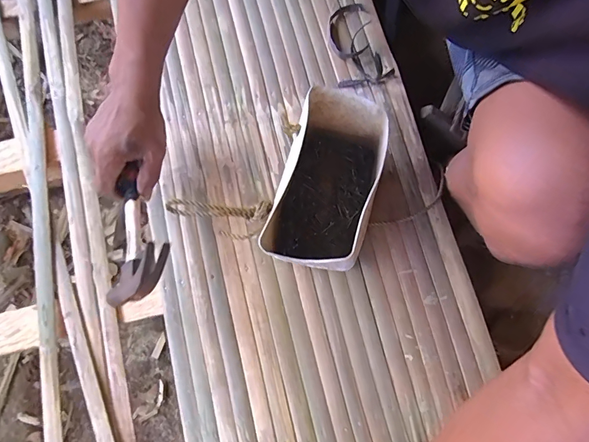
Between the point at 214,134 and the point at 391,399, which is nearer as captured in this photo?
the point at 391,399

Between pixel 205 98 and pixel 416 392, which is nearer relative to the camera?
pixel 416 392

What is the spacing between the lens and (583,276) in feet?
0.66

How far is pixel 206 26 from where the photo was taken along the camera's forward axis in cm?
60.4

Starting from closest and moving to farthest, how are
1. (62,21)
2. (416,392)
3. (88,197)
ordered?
(416,392), (88,197), (62,21)

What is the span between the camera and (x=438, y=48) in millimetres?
757

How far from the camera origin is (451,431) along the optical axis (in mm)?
302

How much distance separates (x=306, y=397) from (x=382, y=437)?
102 millimetres

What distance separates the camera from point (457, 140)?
1.902ft

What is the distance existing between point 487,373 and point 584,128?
1.141ft

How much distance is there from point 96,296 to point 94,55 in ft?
1.79

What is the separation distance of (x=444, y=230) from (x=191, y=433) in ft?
1.34

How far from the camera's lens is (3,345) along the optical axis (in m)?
0.52

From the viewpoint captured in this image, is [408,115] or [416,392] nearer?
[416,392]

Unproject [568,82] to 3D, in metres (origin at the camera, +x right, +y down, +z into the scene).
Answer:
(0.172, -0.087, 0.234)

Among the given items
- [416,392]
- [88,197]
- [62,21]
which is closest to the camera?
[416,392]

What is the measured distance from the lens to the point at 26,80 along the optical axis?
1.936ft

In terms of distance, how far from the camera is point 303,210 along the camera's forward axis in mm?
513

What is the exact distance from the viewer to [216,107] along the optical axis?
57.4 cm

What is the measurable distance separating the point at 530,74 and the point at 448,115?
316mm

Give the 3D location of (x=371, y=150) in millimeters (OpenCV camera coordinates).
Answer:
(106, -97, 527)

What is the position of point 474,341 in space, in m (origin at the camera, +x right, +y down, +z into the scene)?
(0.229, 0.154, 0.480)

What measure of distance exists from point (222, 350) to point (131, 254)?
0.16m
